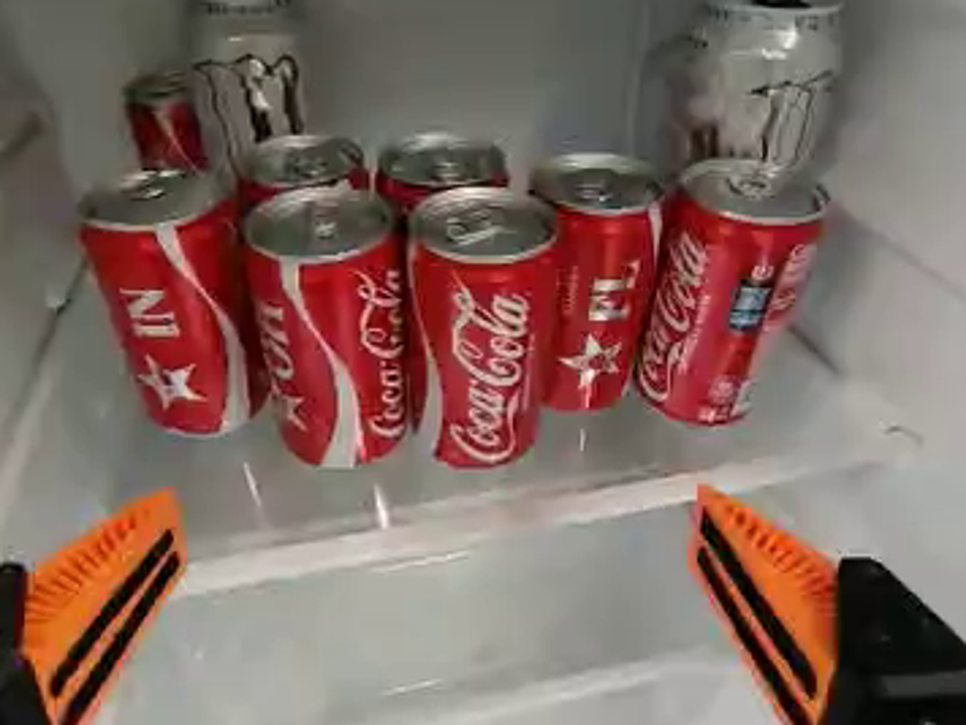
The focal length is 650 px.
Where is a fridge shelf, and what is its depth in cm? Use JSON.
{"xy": [435, 528], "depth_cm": 25.3}
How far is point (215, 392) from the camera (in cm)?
27.1
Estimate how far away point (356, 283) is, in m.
0.219
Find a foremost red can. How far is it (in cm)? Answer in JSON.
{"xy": [484, 335], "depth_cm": 22.5}
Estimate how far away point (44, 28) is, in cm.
34.5
